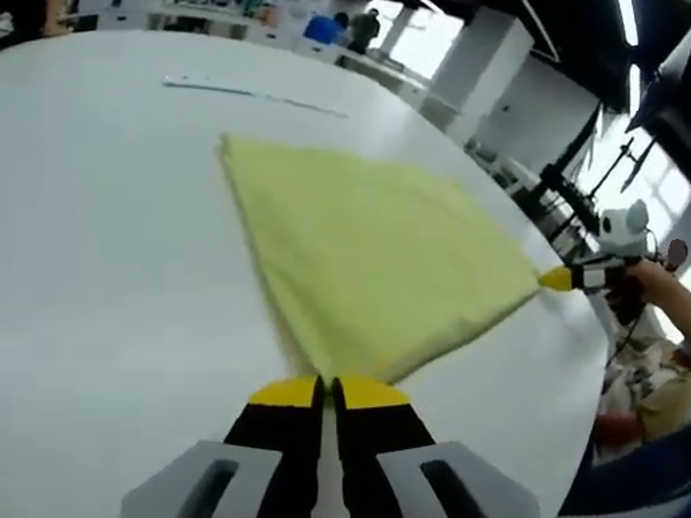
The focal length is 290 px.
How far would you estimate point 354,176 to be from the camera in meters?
0.270

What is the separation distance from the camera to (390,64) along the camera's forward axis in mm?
3766

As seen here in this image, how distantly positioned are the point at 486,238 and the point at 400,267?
19.1 cm

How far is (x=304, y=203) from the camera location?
0.675ft

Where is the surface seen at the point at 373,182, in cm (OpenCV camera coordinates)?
(2.8, -7.6, 27.9)

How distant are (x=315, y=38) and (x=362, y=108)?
7.069ft

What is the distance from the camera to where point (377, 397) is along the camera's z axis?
0.302 ft

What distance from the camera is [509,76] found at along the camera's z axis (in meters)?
3.315

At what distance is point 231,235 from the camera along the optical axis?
0.159 m

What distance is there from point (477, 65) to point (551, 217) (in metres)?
3.053

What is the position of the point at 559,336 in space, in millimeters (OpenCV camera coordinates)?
(269, 97, 275)

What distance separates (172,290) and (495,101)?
196.34 inches

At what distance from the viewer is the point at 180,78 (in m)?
0.286

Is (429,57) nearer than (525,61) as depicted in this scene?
No

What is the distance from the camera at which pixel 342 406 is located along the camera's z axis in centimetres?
8.9

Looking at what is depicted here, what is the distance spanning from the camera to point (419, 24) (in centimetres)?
414.6

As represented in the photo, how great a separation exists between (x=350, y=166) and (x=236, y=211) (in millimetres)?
147

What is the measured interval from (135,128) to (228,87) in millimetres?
187

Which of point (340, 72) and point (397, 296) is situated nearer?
point (397, 296)

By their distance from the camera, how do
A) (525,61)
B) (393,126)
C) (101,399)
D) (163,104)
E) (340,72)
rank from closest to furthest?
(101,399)
(163,104)
(393,126)
(340,72)
(525,61)

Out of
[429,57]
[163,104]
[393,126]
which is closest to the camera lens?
[163,104]

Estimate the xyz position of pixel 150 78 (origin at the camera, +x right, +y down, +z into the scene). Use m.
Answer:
(-0.257, -0.243, 0.260)
